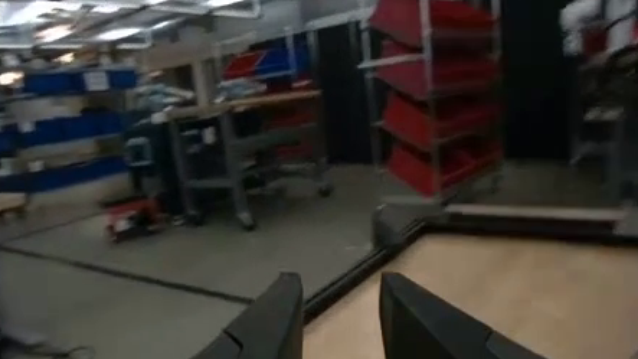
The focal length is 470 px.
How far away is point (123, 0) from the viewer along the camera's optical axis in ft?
17.641

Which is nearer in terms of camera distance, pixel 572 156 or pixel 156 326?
pixel 156 326

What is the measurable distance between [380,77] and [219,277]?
5.572 feet

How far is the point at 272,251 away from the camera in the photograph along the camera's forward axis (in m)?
3.110

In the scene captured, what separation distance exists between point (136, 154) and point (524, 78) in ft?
10.987

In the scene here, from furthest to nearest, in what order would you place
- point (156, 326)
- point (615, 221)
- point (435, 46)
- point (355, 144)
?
point (355, 144), point (435, 46), point (156, 326), point (615, 221)

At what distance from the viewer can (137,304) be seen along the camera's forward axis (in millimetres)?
2501

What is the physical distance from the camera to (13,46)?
474.7 cm

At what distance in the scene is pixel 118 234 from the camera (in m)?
4.003

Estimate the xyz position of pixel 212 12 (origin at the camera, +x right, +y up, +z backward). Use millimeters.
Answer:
(-1250, 1940, -5536)

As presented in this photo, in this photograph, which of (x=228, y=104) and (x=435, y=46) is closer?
(x=435, y=46)

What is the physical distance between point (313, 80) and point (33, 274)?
3280 mm

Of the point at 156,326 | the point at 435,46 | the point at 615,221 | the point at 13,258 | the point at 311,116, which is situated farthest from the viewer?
the point at 311,116

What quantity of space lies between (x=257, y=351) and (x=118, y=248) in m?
3.894

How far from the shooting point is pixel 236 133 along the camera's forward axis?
159.83 inches

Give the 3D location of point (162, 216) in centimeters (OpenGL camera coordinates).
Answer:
(-144.7, -34.7, -422.8)

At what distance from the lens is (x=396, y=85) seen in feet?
10.302

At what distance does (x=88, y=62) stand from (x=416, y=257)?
525.0 centimetres

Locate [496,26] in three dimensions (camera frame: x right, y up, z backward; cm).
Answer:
(130.7, 112.4, -356.7)

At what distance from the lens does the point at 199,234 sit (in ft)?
12.292

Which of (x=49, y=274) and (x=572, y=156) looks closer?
(x=49, y=274)

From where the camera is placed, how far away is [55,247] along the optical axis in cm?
383.9

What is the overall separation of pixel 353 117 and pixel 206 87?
156.0 cm
